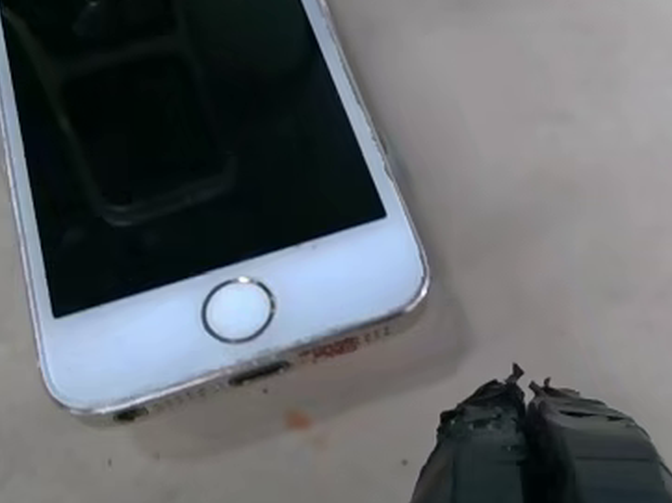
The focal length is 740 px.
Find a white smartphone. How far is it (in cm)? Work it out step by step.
Pixel: (219, 240)
Edges: (9, 175), (368, 114)
Size in the image = sqrt((368 - 9)^2 + (175 - 114)^2) = 364 px
Physical size: about 6.3 cm
Distance from the camera = focal length * physical size / size in the image = 740 * 6.3 / 364 = 12.8 cm
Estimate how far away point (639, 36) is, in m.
0.155
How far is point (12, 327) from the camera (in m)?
0.125
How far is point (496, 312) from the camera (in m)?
0.131
